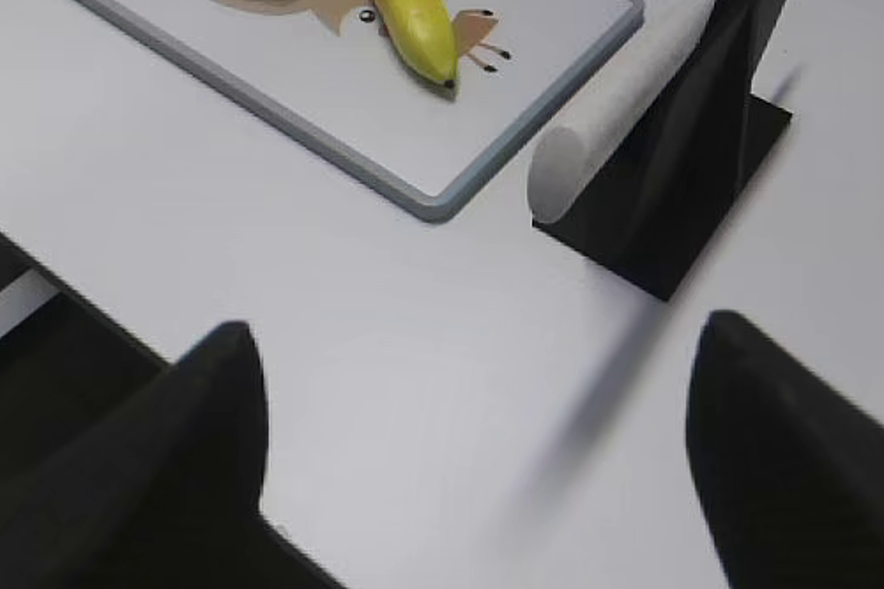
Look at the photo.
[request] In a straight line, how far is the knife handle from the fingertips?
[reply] 18.2 centimeters
